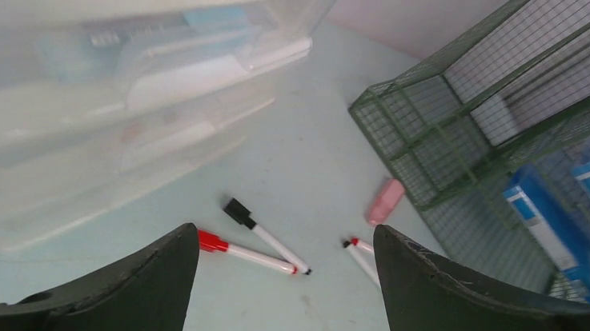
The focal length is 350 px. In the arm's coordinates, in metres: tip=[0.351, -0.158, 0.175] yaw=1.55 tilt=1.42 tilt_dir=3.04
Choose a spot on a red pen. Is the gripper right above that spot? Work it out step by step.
Red pen: at (211, 244)
Spot straight below the gripper: (189, 306)
Gap right in the picture ≈ 0.010 m
Gap up in the picture ≈ 0.051 m
Picture right, in the arm's axes = (cos(yaw), sin(yaw)) = (cos(1.55), sin(1.55)) = (0.021, 1.000)
Picture up, in the arm's axes = (-sin(yaw), cos(yaw)) = (-1.000, 0.021)
Move = gap right × picture right + gap up × picture up = 0.010 × (0.021, 1.000) + 0.051 × (-1.000, 0.021) = (-0.051, 0.011) m
New position = tip + move = (0.351, -0.158) + (-0.051, 0.011) = (0.300, -0.147) m
Length of the move = √((-0.051)² + 0.011²) = 0.052 m
Lined up (within 0.02 m)? 0.052 ≥ 0.02, so no
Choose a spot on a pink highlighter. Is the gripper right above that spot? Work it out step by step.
Pink highlighter: at (391, 195)
Spot straight below the gripper: (189, 306)
Gap right in the picture ≈ 0.229 m
Gap up in the picture ≈ 0.154 m
Picture right, in the arm's axes = (cos(yaw), sin(yaw)) = (cos(1.55), sin(1.55)) = (0.021, 1.000)
Picture up, in the arm's axes = (-sin(yaw), cos(yaw)) = (-1.000, 0.021)
Move = gap right × picture right + gap up × picture up = 0.229 × (0.021, 1.000) + 0.154 × (-1.000, 0.021) = (-0.149, 0.232) m
New position = tip + move = (0.351, -0.158) + (-0.149, 0.232) = (0.202, 0.074) m
Length of the move = √((-0.149)² + 0.232²) = 0.276 m
Lined up (within 0.02 m)? 0.276 ≥ 0.02, so no
